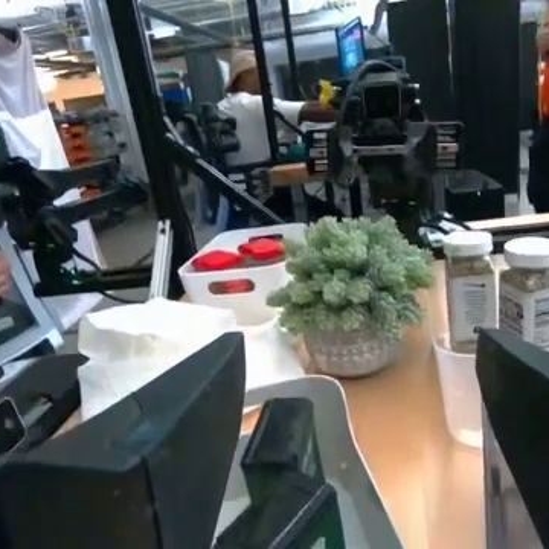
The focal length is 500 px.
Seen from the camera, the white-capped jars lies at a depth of 17.1 inches.
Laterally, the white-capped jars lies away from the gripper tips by 6.3 inches to the right.
